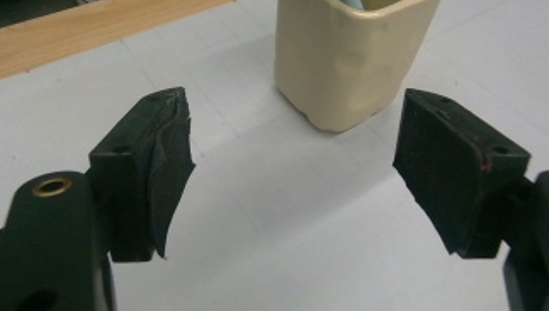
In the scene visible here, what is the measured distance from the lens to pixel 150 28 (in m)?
0.370

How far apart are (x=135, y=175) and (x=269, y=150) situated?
0.645 feet

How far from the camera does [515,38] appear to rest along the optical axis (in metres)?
0.366

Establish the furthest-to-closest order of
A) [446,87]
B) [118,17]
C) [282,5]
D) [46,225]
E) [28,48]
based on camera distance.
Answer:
1. [118,17]
2. [28,48]
3. [446,87]
4. [282,5]
5. [46,225]

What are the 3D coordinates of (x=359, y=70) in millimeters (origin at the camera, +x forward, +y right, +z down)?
(221, 51, -52)

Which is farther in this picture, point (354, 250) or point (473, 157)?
point (354, 250)

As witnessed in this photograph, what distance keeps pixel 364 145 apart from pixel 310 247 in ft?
0.302

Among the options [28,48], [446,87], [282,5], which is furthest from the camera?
[28,48]

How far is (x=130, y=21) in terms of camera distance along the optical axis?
375 mm

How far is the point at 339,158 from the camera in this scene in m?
0.271

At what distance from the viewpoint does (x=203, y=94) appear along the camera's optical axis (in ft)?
0.979

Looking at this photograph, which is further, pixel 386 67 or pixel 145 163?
pixel 386 67

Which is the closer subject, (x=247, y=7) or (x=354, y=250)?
(x=354, y=250)

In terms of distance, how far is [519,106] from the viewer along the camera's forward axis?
313 millimetres

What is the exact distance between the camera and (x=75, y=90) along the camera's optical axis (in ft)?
0.960

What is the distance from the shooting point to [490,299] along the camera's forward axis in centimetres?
22.1

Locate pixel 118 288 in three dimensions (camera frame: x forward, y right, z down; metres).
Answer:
(0.211, -0.088, 0.075)

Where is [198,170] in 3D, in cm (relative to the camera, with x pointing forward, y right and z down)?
(25.8, -5.3, 1.0)

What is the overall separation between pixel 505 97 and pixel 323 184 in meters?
0.191

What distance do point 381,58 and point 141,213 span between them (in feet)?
0.604

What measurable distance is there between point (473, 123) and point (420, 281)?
0.165 meters

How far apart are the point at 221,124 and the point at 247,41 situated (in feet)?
0.329

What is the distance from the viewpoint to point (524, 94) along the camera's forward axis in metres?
0.321
